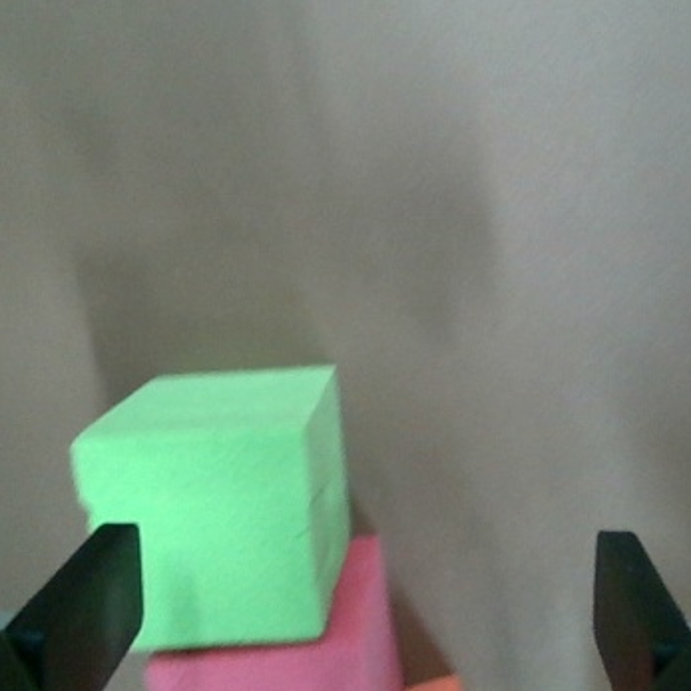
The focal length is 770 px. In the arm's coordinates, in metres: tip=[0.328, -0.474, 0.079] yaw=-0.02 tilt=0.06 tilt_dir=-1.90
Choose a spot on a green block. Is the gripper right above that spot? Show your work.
Green block: at (224, 464)
Spot straight below the gripper: (391, 431)
Offset right in the image ≈ -0.038 m
Offset up in the image ≈ 0.012 m (as if seen from straight overhead; perspective puts the point's pixel below the landing spot)
Image right, in the arm's axes = (cos(yaw), sin(yaw)) = (cos(-0.02), sin(-0.02)) = (1.000, -0.020)
Image up, in the arm's axes = (-sin(yaw), cos(yaw)) = (0.020, 1.000)
Move = offset right · image right + offset up · image up = -0.038 · (1.000, -0.020) + 0.012 · (0.020, 1.000) = (-0.038, 0.013) m
New position = tip + move = (0.328, -0.474) + (-0.038, 0.013) = (0.290, -0.461) m
Length of the move = √((-0.038)² + 0.013²) = 0.040 m
Lined up (within 0.02 m)? 0.040 ≥ 0.02, so no
